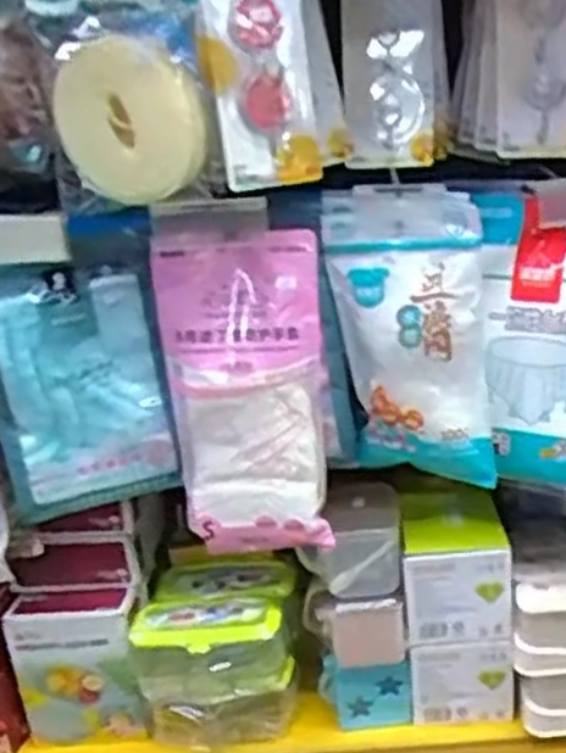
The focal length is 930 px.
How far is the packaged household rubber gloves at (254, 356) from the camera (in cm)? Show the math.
Opposite edges: (230, 200), (254, 550)
Physical span ≈ 35.2 cm
Span in the image = √((254 − 230)² + (550 − 200)²) = 351 px
Depth = focal length × physical span / span in the image = 930 × 35.2 / 351 = 93.3 cm
